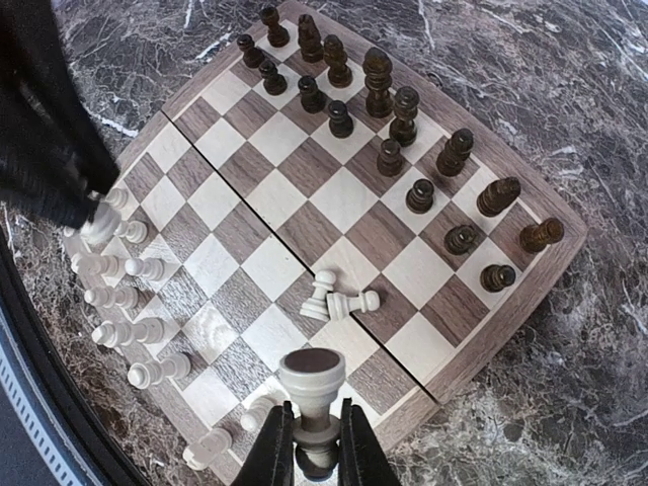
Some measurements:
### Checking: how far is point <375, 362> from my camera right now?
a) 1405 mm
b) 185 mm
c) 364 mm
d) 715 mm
b

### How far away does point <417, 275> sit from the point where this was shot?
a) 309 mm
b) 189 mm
b

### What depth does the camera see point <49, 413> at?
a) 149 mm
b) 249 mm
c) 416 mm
b

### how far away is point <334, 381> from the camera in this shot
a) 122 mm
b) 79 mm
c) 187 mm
b

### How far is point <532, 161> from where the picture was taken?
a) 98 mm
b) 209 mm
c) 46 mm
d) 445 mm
b

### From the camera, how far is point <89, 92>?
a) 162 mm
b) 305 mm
b

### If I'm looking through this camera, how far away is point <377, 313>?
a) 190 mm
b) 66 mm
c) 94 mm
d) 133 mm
a

